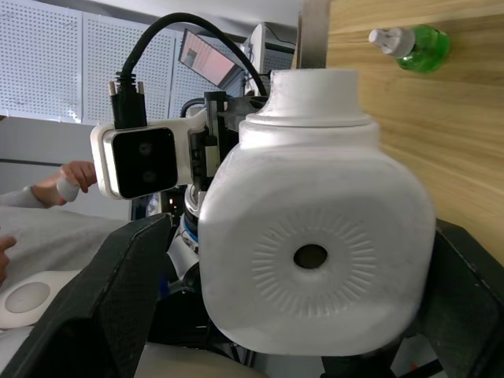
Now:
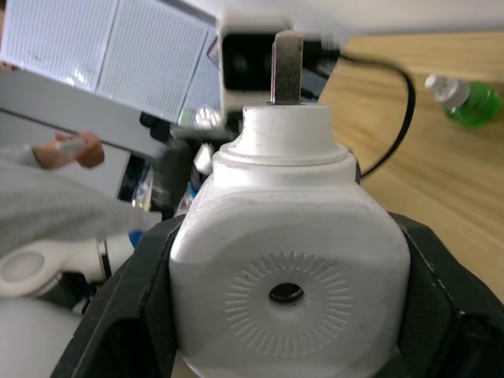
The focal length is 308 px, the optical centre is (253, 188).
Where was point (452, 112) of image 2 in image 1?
[405, 61]
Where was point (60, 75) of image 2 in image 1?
[45, 114]
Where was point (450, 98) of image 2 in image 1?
[397, 47]
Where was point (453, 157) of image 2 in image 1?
[417, 105]
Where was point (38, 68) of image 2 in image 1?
[23, 113]
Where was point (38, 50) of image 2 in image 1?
[19, 96]
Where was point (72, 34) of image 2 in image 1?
[47, 72]
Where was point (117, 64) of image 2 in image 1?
[96, 91]
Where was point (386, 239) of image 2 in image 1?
moved
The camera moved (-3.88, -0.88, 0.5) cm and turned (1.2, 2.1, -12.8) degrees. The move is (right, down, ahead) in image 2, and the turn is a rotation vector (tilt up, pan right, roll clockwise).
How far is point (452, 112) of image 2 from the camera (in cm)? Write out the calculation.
Same point in image 1: (405, 61)
Lens distortion: small
With the camera's turn undone = (405, 61) rotated by (-1.2, -2.1, 12.8) degrees = (413, 105)
Disparity in x = 413 − 452 = -39 px
Pixels from centre = 413 − 253 = 160 px
Depth = (focal length × move right − pixels from centre × move ahead) ÷ disparity = (308 × (-3.88) − 160 × 0.5) ÷ (-39) = (-1195.04 − 80) ÷ (-39) = -1275.04 ÷ (-39) = 32.7 cm
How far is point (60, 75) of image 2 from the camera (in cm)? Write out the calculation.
Same point in image 1: (45, 114)
Lens distortion: too large to triangulate
Depth by eye ≈ 123.5 cm
